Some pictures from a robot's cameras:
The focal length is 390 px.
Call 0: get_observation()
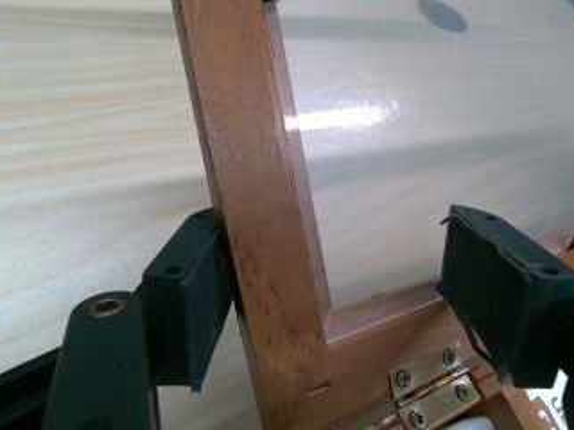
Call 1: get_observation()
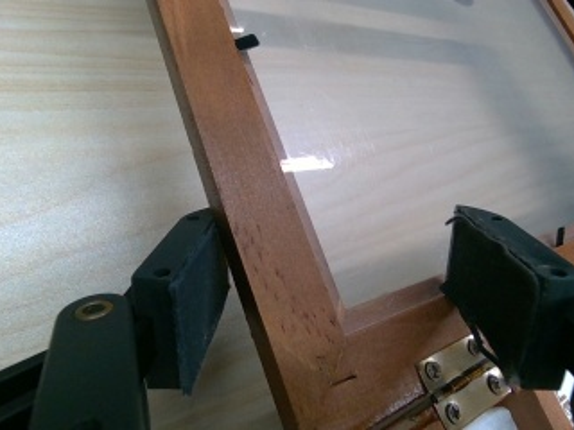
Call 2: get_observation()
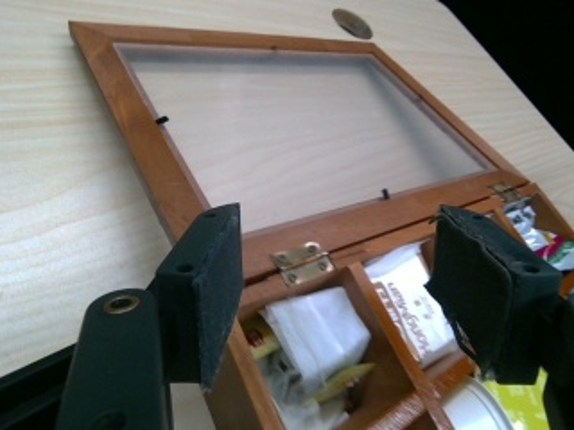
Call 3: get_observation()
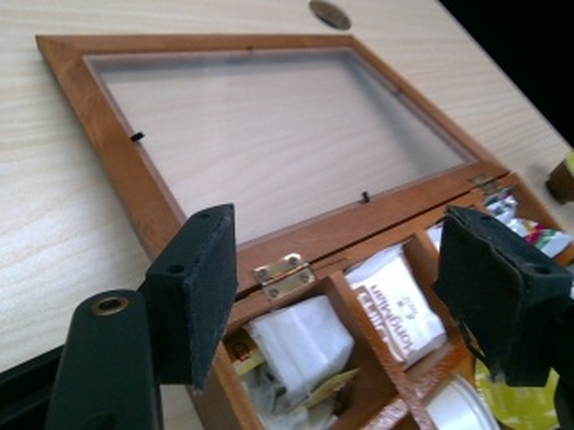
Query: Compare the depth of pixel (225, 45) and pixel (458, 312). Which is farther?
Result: Pixel (225, 45)
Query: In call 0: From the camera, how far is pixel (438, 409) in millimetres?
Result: 79 mm
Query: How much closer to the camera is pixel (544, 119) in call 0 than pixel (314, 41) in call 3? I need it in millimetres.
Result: 47 mm
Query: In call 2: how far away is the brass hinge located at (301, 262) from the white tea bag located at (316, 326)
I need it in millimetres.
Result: 26 mm
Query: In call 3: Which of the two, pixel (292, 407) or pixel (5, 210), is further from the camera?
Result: Pixel (5, 210)
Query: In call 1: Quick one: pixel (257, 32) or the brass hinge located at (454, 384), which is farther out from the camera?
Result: Pixel (257, 32)
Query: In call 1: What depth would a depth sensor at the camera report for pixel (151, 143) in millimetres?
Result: 141 mm
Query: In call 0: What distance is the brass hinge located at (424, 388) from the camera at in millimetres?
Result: 81 mm
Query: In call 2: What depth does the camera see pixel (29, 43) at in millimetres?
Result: 228 mm
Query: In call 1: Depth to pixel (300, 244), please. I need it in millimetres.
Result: 82 mm
